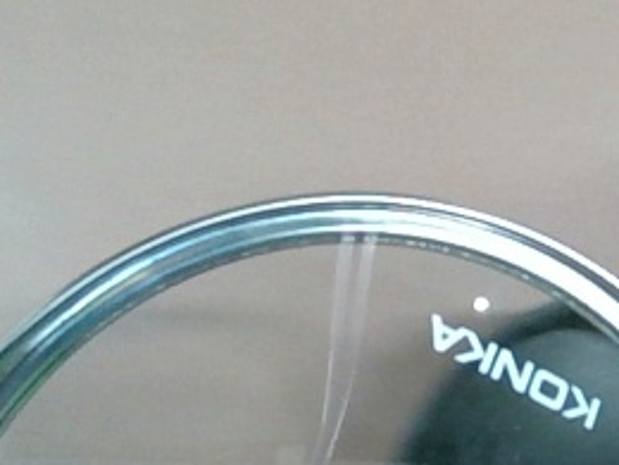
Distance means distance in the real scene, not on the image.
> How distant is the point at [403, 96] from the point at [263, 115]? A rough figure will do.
6 centimeters
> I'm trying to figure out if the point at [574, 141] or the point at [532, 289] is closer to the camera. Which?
the point at [532, 289]
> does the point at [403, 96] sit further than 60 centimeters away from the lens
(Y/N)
N
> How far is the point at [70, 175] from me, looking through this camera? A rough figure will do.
40 centimeters
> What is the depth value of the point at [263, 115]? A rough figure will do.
39 centimeters
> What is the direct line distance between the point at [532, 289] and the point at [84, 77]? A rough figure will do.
27 centimeters
